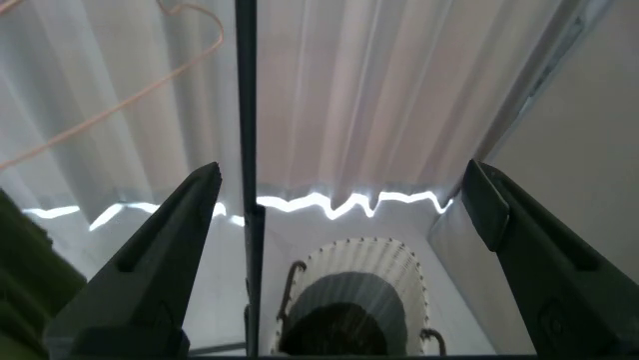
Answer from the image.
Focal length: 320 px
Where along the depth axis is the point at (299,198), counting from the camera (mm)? 1401
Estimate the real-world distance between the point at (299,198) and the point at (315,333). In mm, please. 587
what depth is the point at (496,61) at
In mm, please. 1025
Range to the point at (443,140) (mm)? 1253
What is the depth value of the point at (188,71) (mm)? 945
